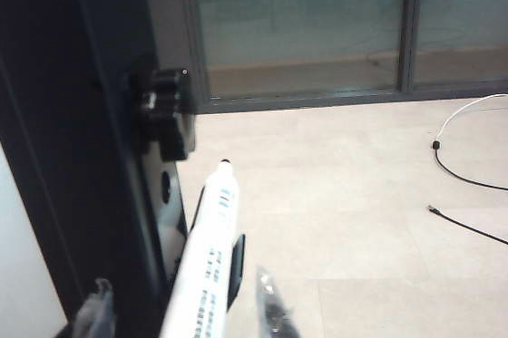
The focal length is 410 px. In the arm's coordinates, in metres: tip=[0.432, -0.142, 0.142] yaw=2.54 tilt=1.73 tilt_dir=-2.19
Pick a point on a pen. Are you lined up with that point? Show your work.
Pen: pixel (204, 271)
Where the gripper would land if lowered straight down: (187, 310)
Error right in the picture ≈ 0.003 m
Error up in the picture ≈ 0.014 m
Picture right, in the arm's axes = (cos(yaw), sin(yaw)) = (cos(2.54), sin(2.54)) = (-0.824, 0.566)
Picture up, in the arm's axes = (-sin(yaw), cos(yaw)) = (-0.566, -0.824)
Move = error right · picture right + error up · picture up = 0.003 · (-0.824, 0.566) + 0.014 · (-0.566, -0.824) = (-0.010, -0.010) m
New position = tip + move = (0.432, -0.142) + (-0.010, -0.010) = (0.422, -0.152) m
Distance to move = √((-0.010)² + (-0.010)²) = 0.014 m
Lined up (within 0.02 m)? 0.014 < 0.02, so yes
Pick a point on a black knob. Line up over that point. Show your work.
Black knob: pixel (159, 94)
Where the gripper would land if lowered straight down: (187, 310)
Error right in the picture ≈ 0.000 m
Error up in the picture ≈ 0.009 m
Picture right, in the arm's axes = (cos(yaw), sin(yaw)) = (cos(2.54), sin(2.54)) = (-0.824, 0.566)
Picture up, in the arm's axes = (-sin(yaw), cos(yaw)) = (-0.566, -0.824)
Move = error right · picture right + error up · picture up = 0.000 · (-0.824, 0.566) + 0.009 · (-0.566, -0.824) = (-0.005, -0.007) m
New position = tip + move = (0.432, -0.142) + (-0.005, -0.007) = (0.427, -0.149) m
Distance to move = √((-0.005)² + (-0.007)²) = 0.009 m
Already lined up (within 0.02 m)? 0.009 < 0.02, so yes
